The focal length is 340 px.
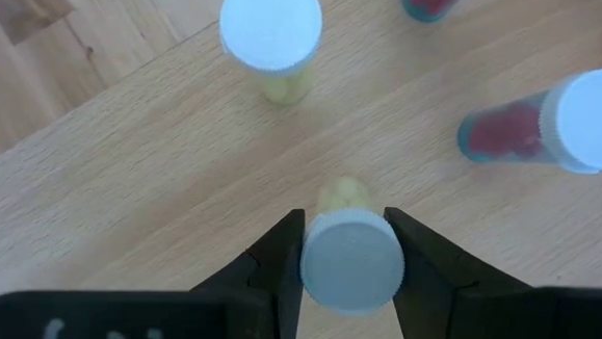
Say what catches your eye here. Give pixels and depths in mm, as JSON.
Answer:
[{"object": "red-filled bottle", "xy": [555, 128], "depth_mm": 88}, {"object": "pale yellow bottle", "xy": [349, 258], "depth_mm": 81}, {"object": "light-wood shelf", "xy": [160, 185], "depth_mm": 146}]

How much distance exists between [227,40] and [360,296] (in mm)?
73

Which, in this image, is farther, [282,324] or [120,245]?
[120,245]

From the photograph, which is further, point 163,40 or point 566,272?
point 163,40

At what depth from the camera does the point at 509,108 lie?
0.11 m

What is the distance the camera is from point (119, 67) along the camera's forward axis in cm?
19.1

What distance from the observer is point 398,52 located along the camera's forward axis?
14.6 centimetres

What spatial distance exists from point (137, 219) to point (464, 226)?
141 mm

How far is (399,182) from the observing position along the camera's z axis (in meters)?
0.15

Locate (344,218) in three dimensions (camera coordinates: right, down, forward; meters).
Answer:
(0.011, 0.012, 0.081)

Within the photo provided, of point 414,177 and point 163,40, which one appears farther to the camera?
point 163,40

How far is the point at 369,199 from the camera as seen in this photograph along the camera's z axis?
0.479ft

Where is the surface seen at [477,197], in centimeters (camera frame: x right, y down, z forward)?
(7.8, 1.2, 14.6)

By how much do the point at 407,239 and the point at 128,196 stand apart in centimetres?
11.8

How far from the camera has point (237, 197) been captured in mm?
146

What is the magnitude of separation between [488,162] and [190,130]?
12.7cm

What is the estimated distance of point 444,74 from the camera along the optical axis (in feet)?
0.48

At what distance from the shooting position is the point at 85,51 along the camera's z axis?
0.628 ft
